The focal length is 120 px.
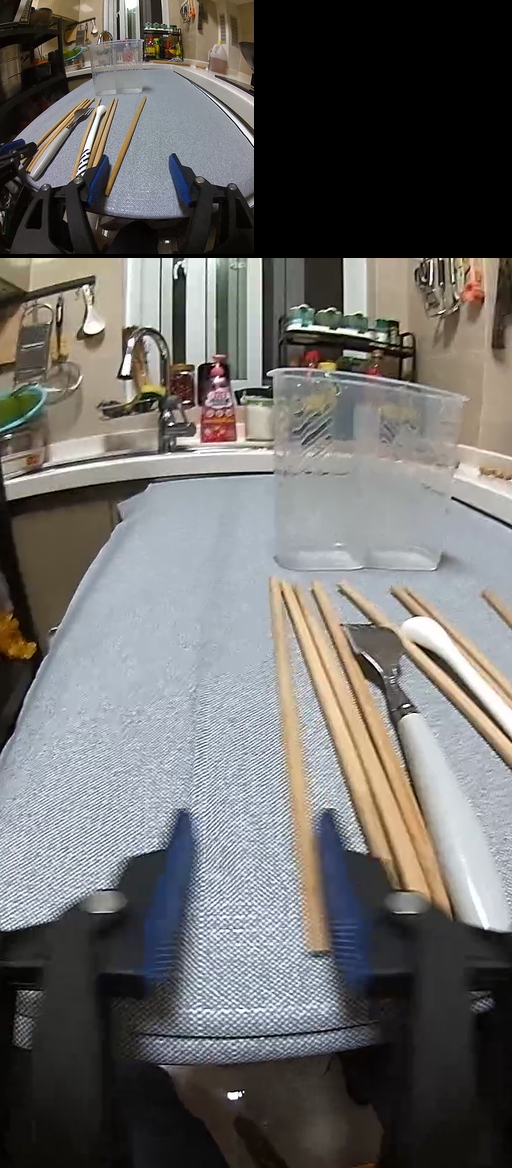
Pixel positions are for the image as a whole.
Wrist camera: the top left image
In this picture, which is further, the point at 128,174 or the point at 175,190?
the point at 128,174

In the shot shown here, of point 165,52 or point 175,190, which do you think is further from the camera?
point 165,52

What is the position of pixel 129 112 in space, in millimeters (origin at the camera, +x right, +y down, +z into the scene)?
(4, -27, 226)

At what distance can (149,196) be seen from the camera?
0.090 meters

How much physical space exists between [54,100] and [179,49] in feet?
4.091

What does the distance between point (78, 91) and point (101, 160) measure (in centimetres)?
39.0

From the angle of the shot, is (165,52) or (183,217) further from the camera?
(165,52)

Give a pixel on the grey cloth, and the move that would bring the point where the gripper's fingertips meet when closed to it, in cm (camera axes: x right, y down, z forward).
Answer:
(177,121), offset (7.1, -4.8, 6.0)

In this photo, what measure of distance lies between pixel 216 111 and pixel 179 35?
3.880 ft

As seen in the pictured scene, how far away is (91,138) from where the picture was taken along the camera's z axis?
158mm

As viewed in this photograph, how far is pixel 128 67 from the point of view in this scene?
298 mm

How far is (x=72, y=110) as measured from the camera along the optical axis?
0.825 ft

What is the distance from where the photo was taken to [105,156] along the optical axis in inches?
4.65

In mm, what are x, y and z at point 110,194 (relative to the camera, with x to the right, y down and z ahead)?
(-17, 60, 96)

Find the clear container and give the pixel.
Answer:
[117,66]

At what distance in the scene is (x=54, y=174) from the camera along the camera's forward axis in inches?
4.50

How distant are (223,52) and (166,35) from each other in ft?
2.280

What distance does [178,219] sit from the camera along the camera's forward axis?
0.070m

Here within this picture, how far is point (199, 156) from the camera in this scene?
0.119 m
